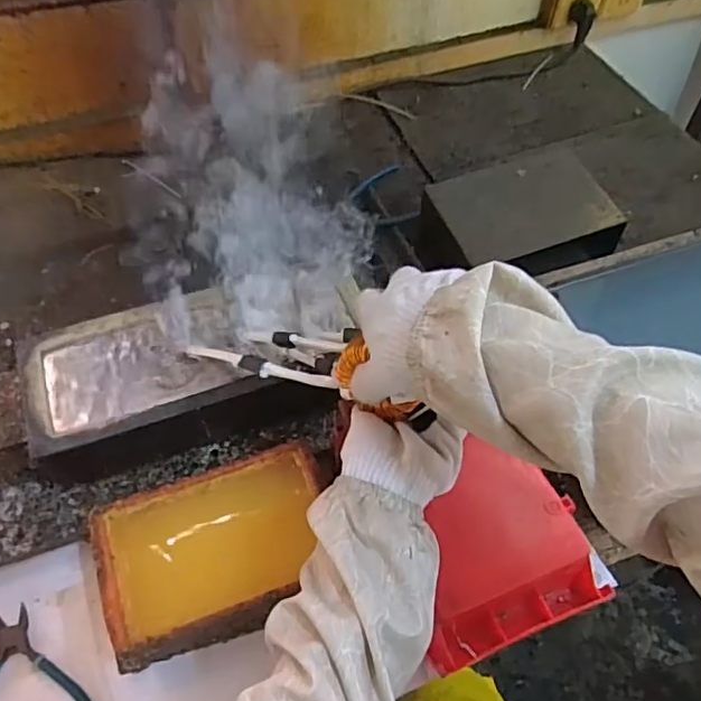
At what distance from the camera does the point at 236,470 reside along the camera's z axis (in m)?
0.566

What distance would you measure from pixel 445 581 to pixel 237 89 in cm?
55.6

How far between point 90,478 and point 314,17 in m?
0.724

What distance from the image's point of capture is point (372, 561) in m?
0.400

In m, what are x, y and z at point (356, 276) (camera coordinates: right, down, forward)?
(0.007, -0.075, 0.653)

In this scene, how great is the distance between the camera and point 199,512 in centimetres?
55.1

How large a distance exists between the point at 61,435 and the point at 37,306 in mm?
259

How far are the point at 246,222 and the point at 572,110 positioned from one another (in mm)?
644

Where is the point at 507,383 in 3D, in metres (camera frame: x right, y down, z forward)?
(0.082, 0.018, 0.325)

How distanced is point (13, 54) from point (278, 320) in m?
0.558

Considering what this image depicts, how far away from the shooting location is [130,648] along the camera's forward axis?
0.472 metres

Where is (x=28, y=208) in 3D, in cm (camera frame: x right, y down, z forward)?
(-43.8, -19.1, 88.5)

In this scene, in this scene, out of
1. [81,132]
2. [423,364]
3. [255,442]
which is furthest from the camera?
[81,132]

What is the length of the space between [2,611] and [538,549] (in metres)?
0.466

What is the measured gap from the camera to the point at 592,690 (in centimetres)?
119.1

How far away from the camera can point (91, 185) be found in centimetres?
90.7

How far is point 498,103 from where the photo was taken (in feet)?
3.448

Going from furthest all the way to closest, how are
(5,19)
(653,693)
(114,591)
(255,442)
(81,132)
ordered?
(653,693), (81,132), (5,19), (255,442), (114,591)

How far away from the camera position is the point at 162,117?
28.83 inches

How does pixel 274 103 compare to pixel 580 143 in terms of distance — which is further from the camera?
pixel 580 143

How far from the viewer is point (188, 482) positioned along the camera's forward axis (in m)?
0.562

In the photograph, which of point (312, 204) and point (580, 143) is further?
point (580, 143)

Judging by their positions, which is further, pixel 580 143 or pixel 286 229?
pixel 580 143
